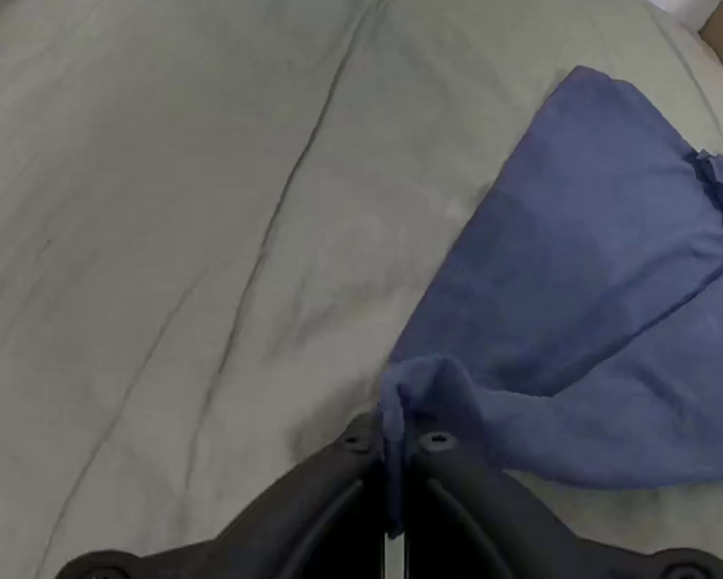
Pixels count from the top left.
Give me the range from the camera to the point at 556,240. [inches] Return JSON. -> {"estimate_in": 9.0}
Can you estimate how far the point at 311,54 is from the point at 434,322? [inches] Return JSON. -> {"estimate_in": 8.4}
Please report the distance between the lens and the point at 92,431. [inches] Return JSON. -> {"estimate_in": 5.7}
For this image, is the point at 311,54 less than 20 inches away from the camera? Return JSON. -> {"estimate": true}
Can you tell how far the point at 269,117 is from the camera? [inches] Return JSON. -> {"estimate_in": 9.2}
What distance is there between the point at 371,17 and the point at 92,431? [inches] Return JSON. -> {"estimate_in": 14.2}
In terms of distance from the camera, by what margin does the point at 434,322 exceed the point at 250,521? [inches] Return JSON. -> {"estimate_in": 5.0}
